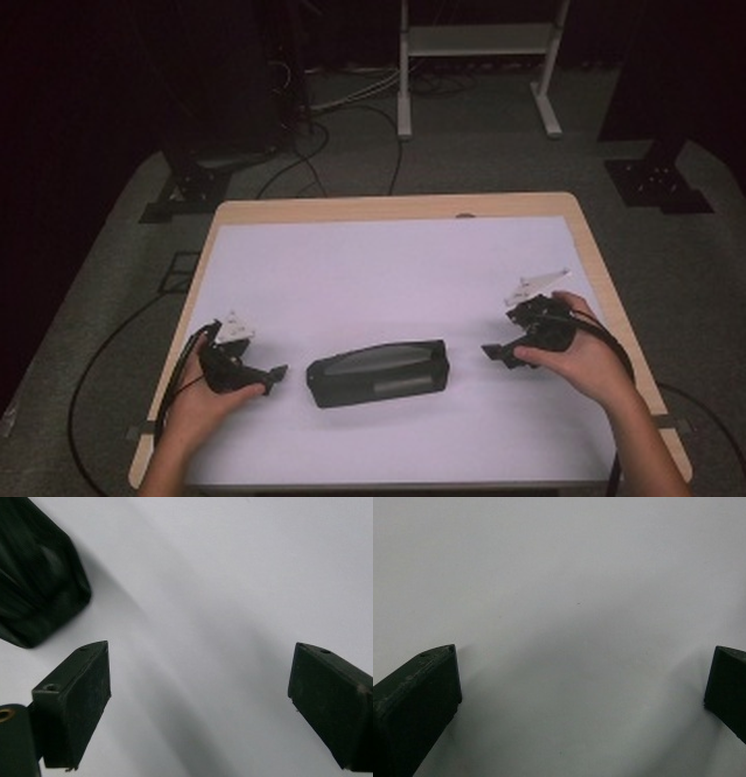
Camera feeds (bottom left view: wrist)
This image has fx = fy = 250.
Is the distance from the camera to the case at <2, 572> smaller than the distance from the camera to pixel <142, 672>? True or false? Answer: true
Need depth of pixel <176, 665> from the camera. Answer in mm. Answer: 156 mm
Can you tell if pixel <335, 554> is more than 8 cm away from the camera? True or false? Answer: true
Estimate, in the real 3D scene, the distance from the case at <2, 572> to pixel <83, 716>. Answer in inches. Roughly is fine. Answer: 3 in
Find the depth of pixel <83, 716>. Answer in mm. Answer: 74 mm
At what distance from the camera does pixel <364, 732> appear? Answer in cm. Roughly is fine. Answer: 7 cm
